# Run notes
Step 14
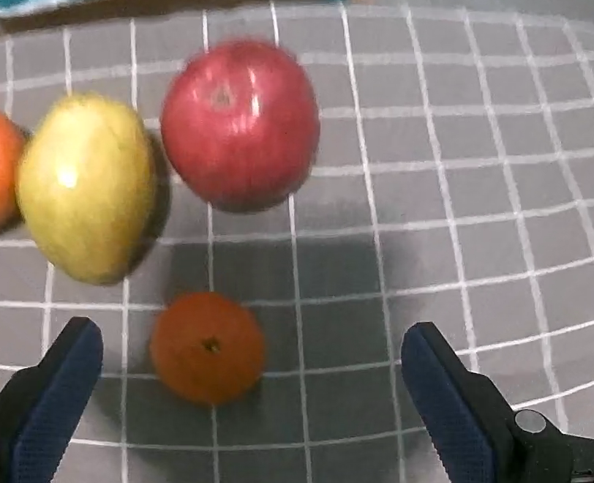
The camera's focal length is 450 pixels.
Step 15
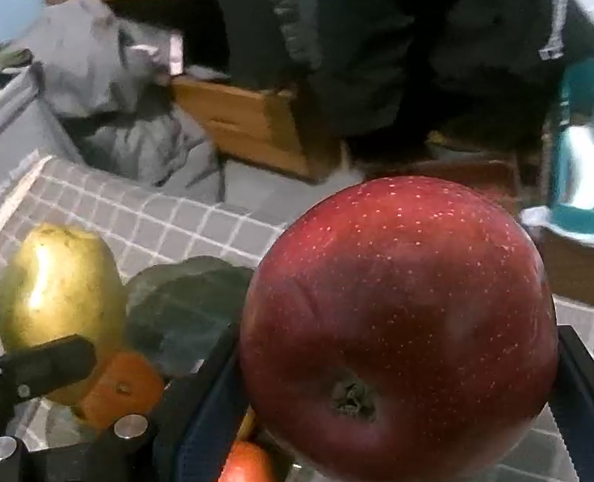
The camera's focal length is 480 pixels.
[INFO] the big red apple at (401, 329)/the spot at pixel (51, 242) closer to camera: The big red apple at (401, 329).
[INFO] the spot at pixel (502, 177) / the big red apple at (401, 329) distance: 27.8 inches.
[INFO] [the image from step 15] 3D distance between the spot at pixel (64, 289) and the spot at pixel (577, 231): 17.2 inches.
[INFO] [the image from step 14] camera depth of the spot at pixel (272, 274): 8.2 inches.
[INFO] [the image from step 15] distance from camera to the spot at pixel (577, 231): 16.3 inches.
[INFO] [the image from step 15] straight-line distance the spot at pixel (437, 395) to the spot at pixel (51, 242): 6.6 inches.
